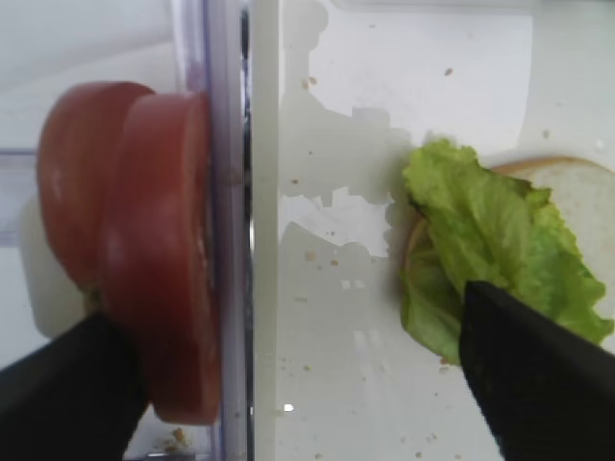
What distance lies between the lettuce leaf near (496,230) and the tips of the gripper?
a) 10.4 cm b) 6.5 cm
b)
